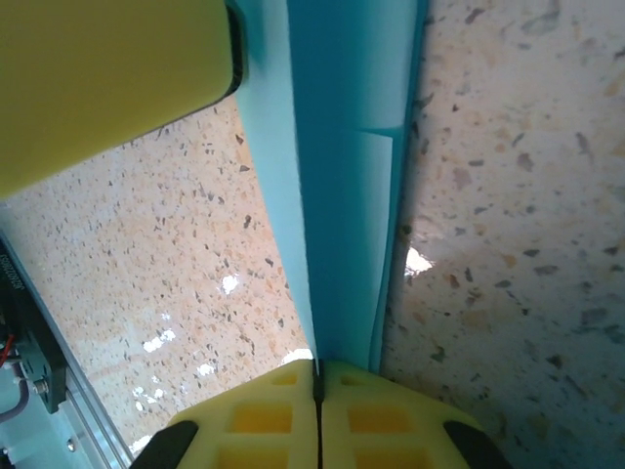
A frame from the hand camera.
[request] How far sideways must you move the gripper to be aligned with the paper at x=342, y=195?
[reply] 0.4 centimetres right
[request] Determine the vertical component, in the gripper camera image, of the paper at x=342, y=195's offset from the gripper's pointing line.
[reply] 4.7 centimetres up
